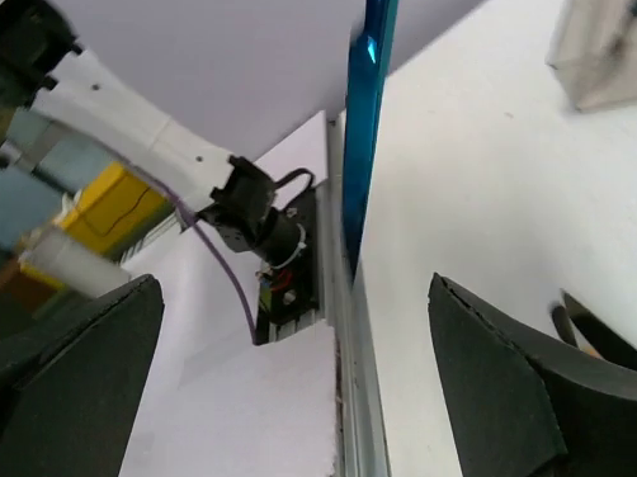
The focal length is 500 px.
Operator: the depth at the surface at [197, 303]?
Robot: roughly 0.768 m
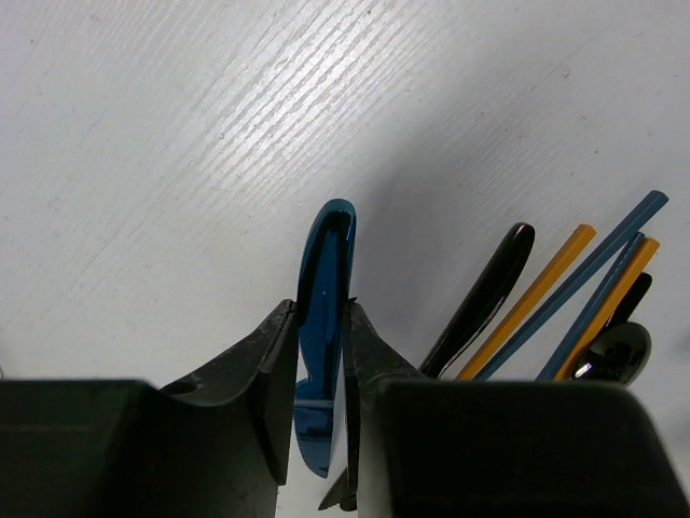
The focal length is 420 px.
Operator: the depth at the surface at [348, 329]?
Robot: roughly 0.113 m
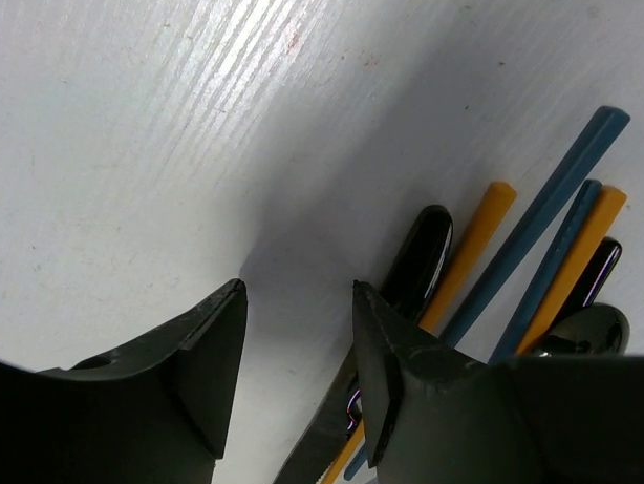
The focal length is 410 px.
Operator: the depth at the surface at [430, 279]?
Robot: roughly 0.141 m
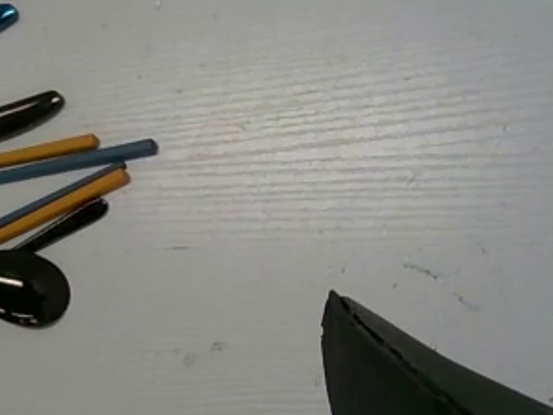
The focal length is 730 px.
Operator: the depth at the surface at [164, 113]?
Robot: roughly 0.372 m
